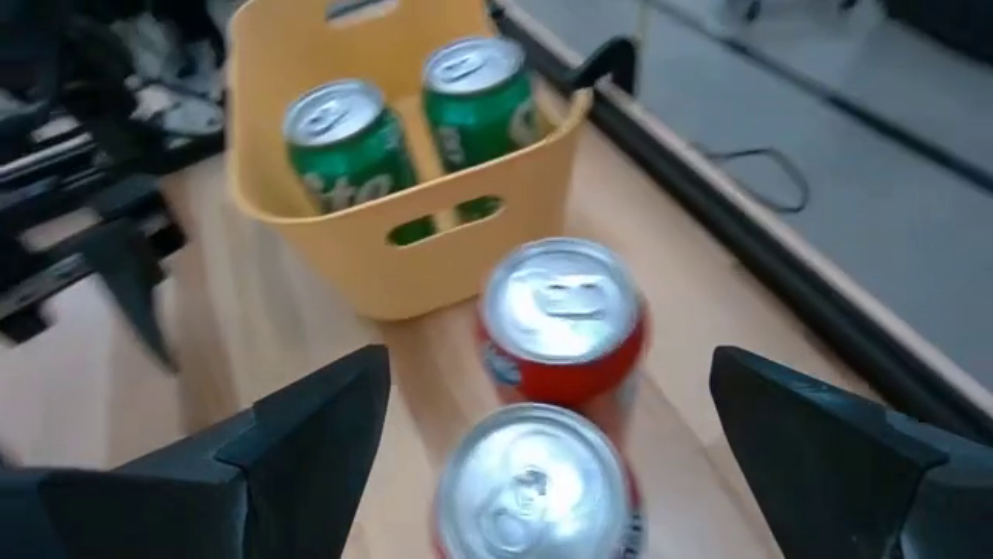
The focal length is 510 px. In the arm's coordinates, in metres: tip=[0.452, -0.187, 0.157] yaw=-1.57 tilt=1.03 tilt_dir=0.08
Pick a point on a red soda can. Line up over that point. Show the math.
Red soda can: pixel (536, 496)
Going straight down, the gripper lands at: (561, 433)
Offset right in the picture: about -0.008 m
Offset up in the picture: about -0.016 m
Picture right, in the arm's axes = (cos(yaw), sin(yaw)) = (cos(-1.57), sin(-1.57)) = (0.001, -1.000)
Picture up, in the arm's axes = (-sin(yaw), cos(yaw)) = (1.000, 0.001)
Move = offset right * picture right + offset up * picture up = -0.008 * (0.001, -1.000) + (-0.016) * (1.000, 0.001) = (-0.016, 0.008) m
Goal = tip + move = (0.452, -0.187) + (-0.016, 0.008) = (0.436, -0.179) m
Distance to move = sqrt((-0.016)^2 + 0.008^2) = 0.018 m
Lined up already (within 0.02 m)? 0.018 < 0.02, so yes
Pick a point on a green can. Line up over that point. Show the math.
Green can: pixel (481, 114)
Going straight down, the gripper lands at: (561, 433)
Offset right in the picture: about -0.028 m
Offset up in the picture: about 0.164 m
Picture right, in the arm's axes = (cos(yaw), sin(yaw)) = (cos(-1.57), sin(-1.57)) = (0.001, -1.000)
Picture up, in the arm's axes = (-sin(yaw), cos(yaw)) = (1.000, 0.001)
Move = offset right * picture right + offset up * picture up = -0.028 * (0.001, -1.000) + 0.164 * (1.000, 0.001) = (0.164, 0.028) m
Goal = tip + move = (0.452, -0.187) + (0.164, 0.028) = (0.616, -0.159) m
Distance to move = sqrt(0.164^2 + 0.028^2) = 0.166 m
Lined up already (within 0.02 m)? 0.166 >= 0.02, so no
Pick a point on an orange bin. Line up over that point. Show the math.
Orange bin: pixel (298, 48)
Going straight down, the gripper lands at: (561, 433)
Offset right in the picture: about -0.192 m
Offset up in the picture: about 0.350 m
Picture right, in the arm's axes = (cos(yaw), sin(yaw)) = (cos(-1.57), sin(-1.57)) = (0.001, -1.000)
Picture up, in the arm's axes = (-sin(yaw), cos(yaw)) = (1.000, 0.001)
Move = offset right * picture right + offset up * picture up = -0.192 * (0.001, -1.000) + 0.350 * (1.000, 0.001) = (0.350, 0.192) m
Goal = tip + move = (0.452, -0.187) + (0.350, 0.192) = (0.802, 0.005) m
Distance to move = sqrt(0.350^2 + 0.192^2) = 0.399 m
Lined up already (within 0.02 m)? 0.399 >= 0.02, so no
